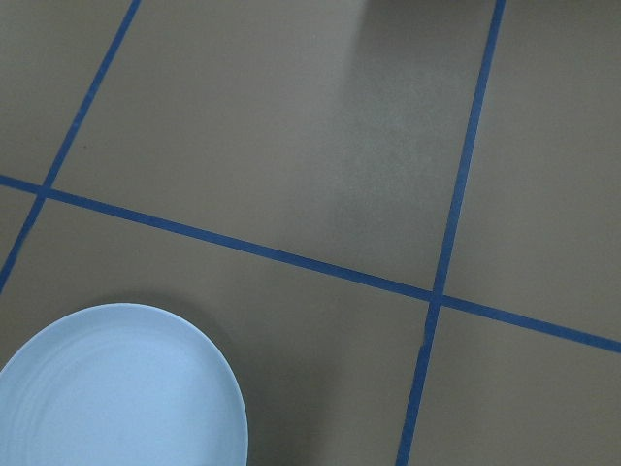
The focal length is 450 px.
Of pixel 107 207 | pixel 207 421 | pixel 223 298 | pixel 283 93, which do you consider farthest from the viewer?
pixel 283 93

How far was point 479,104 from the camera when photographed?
468 millimetres

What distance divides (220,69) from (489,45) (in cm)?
29.4

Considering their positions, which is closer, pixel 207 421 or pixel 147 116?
pixel 207 421

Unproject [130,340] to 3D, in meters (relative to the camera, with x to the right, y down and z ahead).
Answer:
(-0.164, 0.099, 0.407)

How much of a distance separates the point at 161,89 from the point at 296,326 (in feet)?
0.957

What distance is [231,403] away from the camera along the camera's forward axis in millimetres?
381

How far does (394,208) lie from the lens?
439mm

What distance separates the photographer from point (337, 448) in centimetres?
38.3

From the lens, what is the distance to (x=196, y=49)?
1.631 ft

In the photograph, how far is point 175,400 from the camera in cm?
39.5

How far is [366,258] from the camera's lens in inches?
16.79

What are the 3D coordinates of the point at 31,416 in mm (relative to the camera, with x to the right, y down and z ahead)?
(-244, 162, 390)

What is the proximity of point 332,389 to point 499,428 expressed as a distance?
5.73 inches

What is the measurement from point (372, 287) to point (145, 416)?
232mm

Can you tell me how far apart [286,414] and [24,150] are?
14.91 inches

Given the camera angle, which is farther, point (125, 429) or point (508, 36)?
point (508, 36)

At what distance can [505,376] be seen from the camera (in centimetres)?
39.4

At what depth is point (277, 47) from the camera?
49.5cm

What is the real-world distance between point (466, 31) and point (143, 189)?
386 mm

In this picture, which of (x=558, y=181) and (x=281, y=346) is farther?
(x=558, y=181)

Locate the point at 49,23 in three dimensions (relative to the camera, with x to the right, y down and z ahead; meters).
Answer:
(-0.301, -0.239, 0.513)

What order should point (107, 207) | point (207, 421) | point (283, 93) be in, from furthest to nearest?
point (283, 93) → point (107, 207) → point (207, 421)
